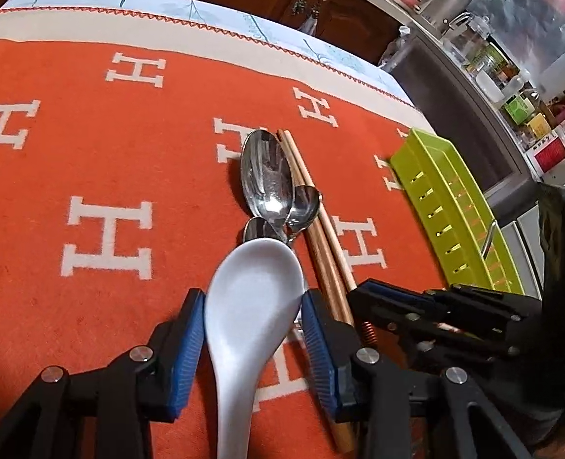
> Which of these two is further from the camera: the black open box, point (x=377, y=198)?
can't see any black open box
